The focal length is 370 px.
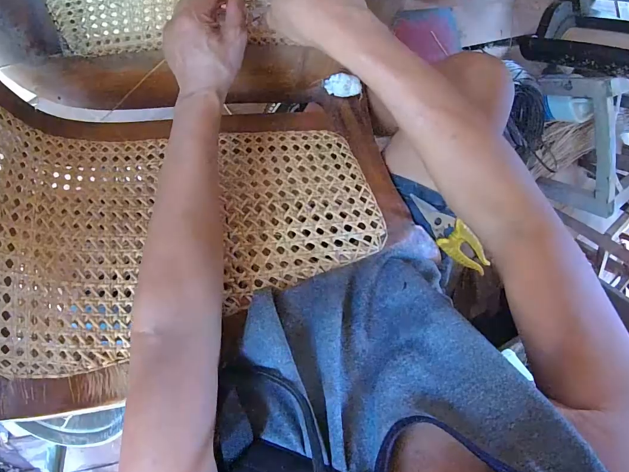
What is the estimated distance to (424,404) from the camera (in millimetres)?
224

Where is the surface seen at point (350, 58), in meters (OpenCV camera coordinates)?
(0.032, -0.147, 0.279)

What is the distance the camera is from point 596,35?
31.18 inches

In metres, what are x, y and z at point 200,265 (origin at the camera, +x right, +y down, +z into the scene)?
(-0.093, 0.025, 0.292)

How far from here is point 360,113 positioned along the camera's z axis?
1.652 ft

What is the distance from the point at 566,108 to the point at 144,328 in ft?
3.946

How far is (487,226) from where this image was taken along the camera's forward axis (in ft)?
0.973

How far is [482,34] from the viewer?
0.878m

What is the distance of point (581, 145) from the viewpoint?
42.44 inches

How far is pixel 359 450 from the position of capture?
0.689 ft

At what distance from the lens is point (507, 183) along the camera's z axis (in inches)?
10.72

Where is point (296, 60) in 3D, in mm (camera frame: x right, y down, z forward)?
(-21, -233, 451)

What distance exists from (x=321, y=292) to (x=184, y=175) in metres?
0.162

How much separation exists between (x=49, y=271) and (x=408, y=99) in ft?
1.187

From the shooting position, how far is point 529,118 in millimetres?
861

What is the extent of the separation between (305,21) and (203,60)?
0.103 meters

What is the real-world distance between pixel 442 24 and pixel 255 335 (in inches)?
37.35
